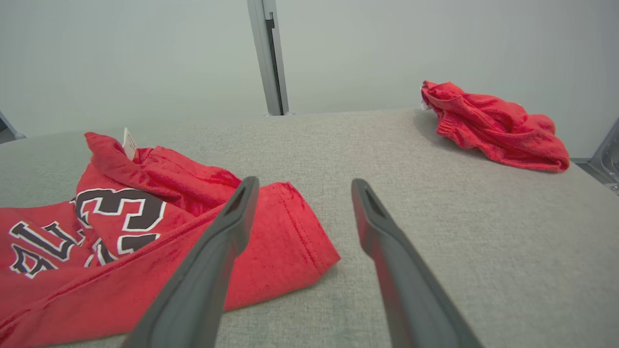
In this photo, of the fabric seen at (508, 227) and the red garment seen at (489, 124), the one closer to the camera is the fabric.
